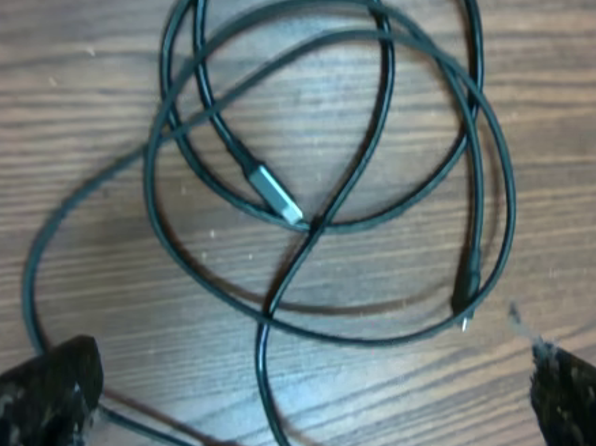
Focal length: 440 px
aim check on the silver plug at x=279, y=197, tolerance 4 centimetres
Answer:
yep
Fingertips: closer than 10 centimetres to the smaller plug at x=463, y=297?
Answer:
nope
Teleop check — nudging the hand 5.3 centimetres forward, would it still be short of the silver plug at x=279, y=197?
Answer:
yep
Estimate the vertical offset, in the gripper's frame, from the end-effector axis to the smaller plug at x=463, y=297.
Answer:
down: 6.4 centimetres
